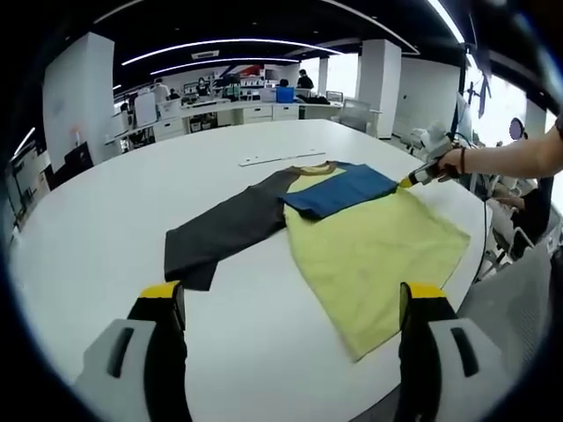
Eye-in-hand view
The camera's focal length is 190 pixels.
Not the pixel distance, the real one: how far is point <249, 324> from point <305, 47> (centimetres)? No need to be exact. 710
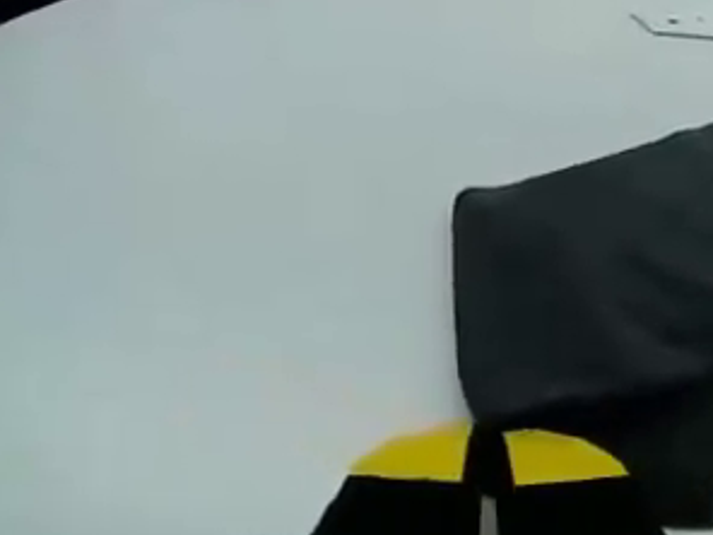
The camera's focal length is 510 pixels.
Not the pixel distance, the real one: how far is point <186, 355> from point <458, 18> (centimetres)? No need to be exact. 33
